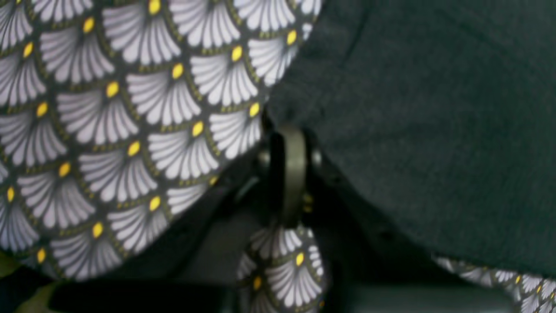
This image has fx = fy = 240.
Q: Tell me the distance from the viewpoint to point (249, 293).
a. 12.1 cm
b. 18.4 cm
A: a
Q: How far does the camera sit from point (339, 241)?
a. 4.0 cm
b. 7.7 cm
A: b
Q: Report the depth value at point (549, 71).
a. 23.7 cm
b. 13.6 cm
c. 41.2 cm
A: b
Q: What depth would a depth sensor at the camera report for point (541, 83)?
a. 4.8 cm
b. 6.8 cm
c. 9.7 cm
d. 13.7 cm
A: d
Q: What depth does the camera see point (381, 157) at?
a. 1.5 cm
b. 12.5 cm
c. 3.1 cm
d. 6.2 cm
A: b
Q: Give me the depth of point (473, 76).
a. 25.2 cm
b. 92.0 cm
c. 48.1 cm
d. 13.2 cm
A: d
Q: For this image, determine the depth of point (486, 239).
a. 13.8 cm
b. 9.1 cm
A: a
